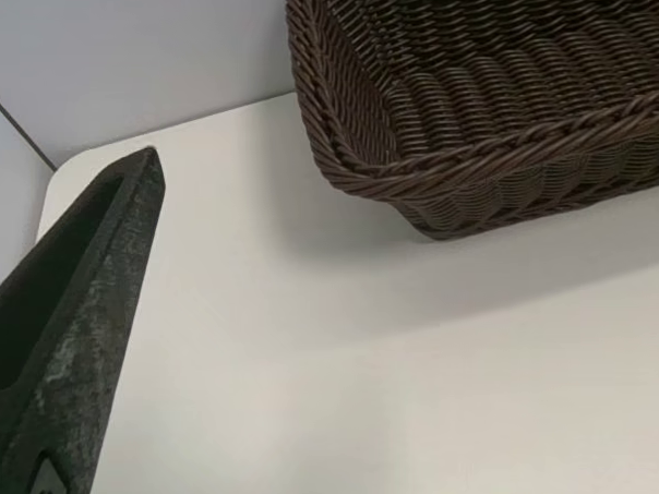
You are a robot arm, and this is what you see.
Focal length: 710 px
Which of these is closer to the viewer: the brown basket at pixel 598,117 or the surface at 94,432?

the surface at 94,432

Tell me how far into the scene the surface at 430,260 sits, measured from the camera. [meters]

0.390 meters

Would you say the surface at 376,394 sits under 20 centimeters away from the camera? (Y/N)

N

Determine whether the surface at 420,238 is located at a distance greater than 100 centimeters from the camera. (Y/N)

N

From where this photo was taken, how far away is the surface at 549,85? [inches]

16.5 inches

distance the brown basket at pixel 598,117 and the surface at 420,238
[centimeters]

13.9 centimeters

